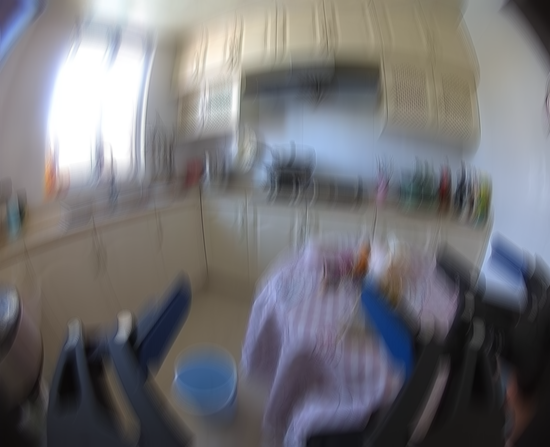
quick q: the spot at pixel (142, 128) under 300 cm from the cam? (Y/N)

Y.

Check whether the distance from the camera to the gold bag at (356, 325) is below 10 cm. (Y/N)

N.

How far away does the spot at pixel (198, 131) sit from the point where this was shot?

Approx. 178.1 cm.

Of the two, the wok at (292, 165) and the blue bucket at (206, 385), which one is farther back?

The wok.

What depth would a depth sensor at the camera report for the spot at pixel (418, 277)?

Approx. 49.8 cm.

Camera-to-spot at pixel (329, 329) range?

Approx. 34.0 cm.

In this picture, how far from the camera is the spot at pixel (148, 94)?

Approx. 139.9 cm.

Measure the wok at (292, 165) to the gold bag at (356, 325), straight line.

Approx. 125.4 cm.

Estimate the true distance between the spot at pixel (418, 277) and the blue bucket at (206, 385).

Approx. 95.5 cm.

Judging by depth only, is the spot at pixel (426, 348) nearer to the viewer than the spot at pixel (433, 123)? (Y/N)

Y.

